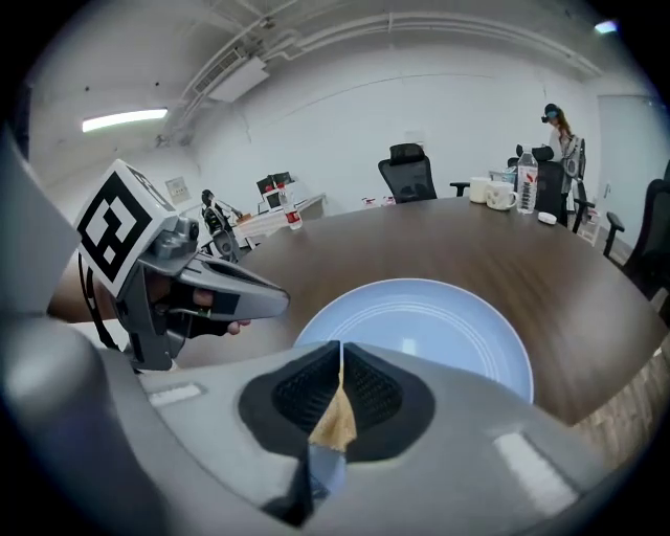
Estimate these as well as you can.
Comparing how far pixel (420,164) and pixel (458,238) are from the camera, the farther is pixel (420,164).
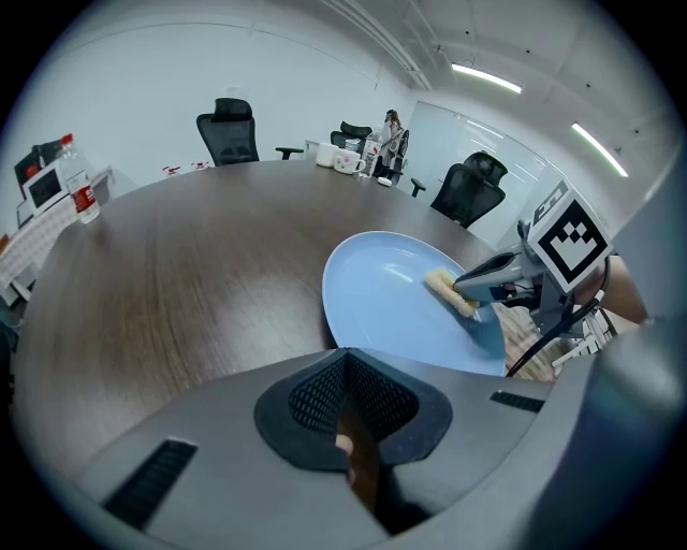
Comparing how far the light blue plate at (393,297) and pixel (464,250) are from the camera, the farther is pixel (464,250).
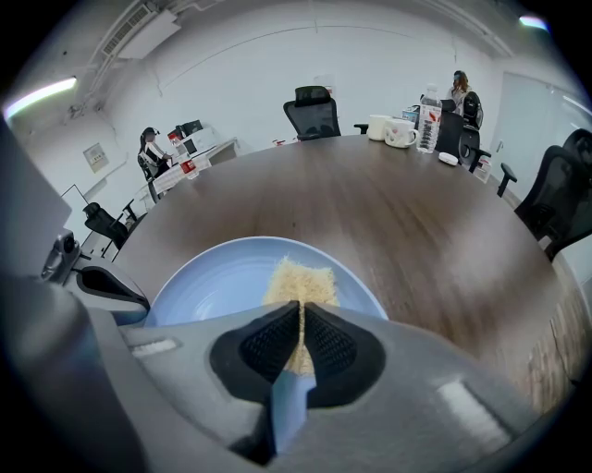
Comparing how far the yellow rectangular sponge at (301,283) and pixel (268,178) are from the camera, the farther is pixel (268,178).
